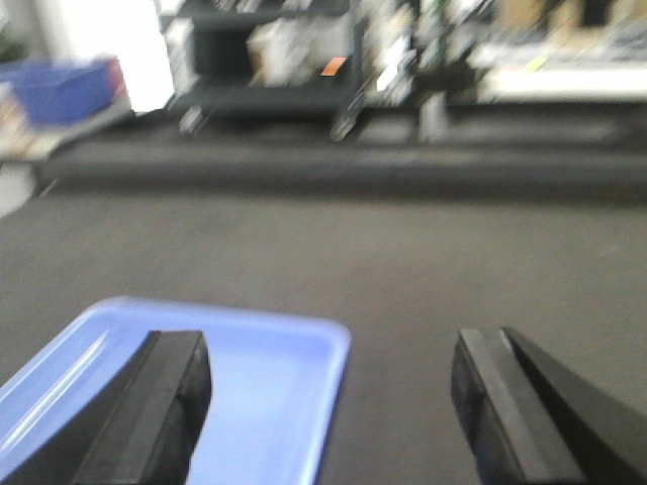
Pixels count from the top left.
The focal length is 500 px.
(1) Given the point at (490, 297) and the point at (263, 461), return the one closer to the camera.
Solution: the point at (263, 461)
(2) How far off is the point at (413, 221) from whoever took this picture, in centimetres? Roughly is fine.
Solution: Maybe 88 cm.
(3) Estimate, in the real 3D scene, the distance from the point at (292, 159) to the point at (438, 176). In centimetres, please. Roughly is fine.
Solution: About 30 cm apart.
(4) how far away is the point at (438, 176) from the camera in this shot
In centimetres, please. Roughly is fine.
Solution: Looks like 97 cm.
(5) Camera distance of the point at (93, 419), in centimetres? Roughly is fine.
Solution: 8 cm.
